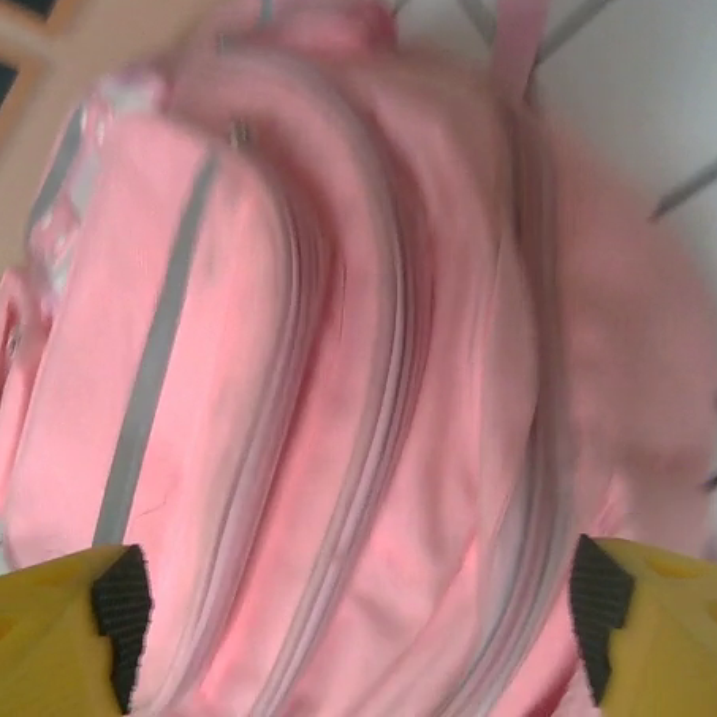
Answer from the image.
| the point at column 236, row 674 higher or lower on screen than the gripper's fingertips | Lower |
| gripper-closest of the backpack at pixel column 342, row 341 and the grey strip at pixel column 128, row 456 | The backpack |
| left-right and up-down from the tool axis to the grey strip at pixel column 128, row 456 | Left: 8.4 cm / down: 7.1 cm |
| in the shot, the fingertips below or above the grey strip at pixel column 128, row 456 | Below |
